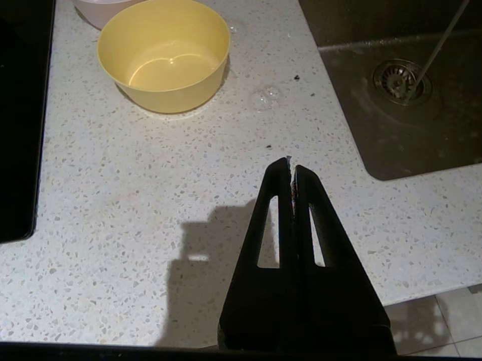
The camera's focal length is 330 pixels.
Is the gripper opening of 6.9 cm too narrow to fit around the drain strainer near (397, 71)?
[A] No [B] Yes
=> [B]
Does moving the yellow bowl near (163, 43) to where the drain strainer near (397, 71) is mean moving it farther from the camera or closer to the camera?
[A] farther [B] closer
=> [A]
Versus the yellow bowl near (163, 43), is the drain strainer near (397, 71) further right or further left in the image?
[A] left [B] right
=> [B]
